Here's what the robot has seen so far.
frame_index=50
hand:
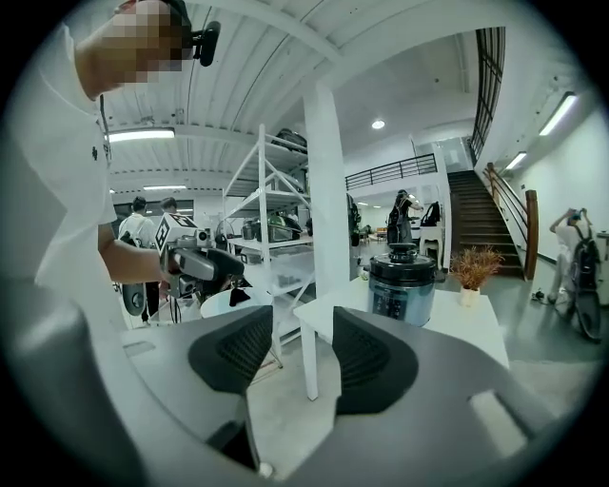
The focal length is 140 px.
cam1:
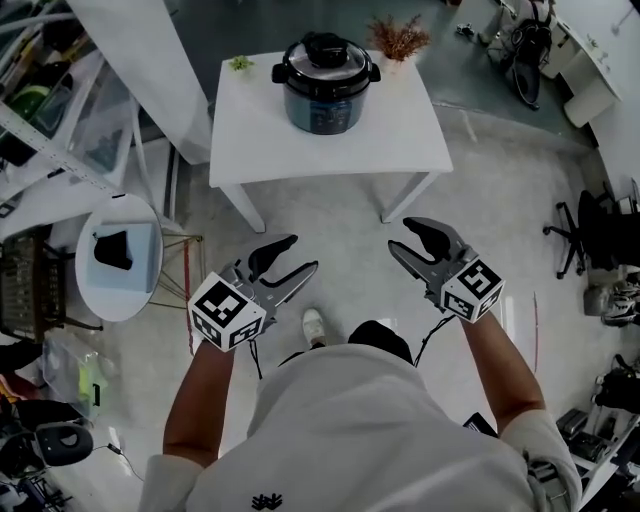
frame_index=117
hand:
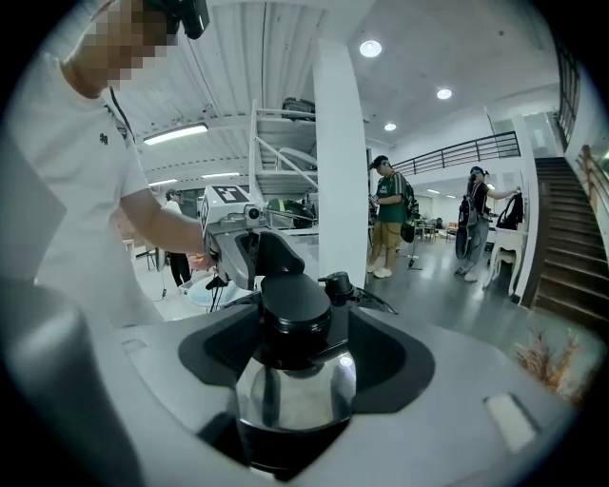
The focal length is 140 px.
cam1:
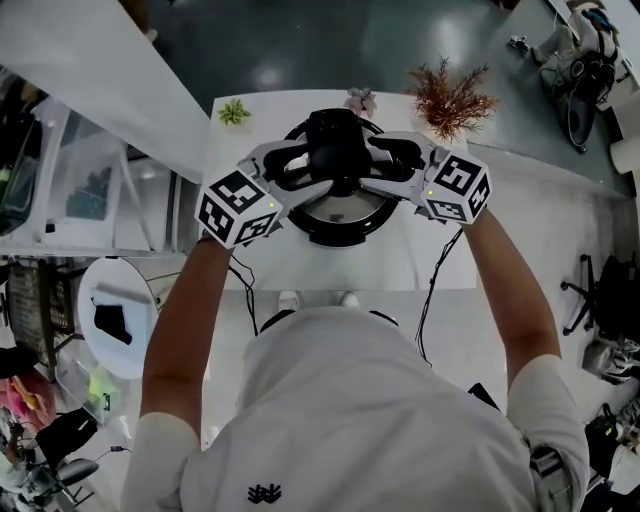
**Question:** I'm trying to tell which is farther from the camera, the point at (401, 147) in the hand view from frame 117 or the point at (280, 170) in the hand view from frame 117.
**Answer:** point at (401, 147) in the hand view from frame 117

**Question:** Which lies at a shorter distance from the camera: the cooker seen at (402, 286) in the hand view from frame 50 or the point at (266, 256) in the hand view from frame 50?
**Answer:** cooker seen at (402, 286) in the hand view from frame 50

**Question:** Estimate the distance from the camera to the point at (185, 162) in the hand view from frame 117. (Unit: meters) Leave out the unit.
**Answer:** 3.25

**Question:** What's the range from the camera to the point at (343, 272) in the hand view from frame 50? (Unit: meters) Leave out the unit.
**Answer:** 1.27

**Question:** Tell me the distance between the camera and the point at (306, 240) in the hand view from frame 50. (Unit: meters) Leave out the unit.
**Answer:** 1.32

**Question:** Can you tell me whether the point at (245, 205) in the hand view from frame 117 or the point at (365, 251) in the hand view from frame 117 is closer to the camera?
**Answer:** point at (245, 205) in the hand view from frame 117

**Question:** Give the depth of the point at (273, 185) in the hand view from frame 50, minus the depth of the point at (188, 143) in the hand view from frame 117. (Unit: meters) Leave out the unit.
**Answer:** -1.10

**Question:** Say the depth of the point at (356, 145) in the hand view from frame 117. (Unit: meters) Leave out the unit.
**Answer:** 0.76

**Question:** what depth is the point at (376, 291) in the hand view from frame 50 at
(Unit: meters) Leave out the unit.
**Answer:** 0.44

